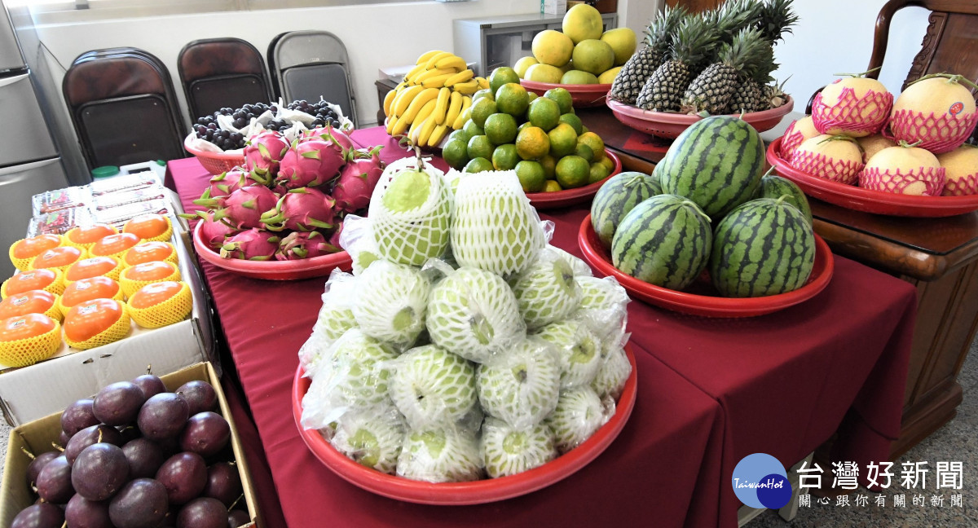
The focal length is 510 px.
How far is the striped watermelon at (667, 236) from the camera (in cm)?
85.0
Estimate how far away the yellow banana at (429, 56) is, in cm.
195.2
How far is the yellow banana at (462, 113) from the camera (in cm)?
166.3
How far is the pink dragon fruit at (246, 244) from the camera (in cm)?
105.0
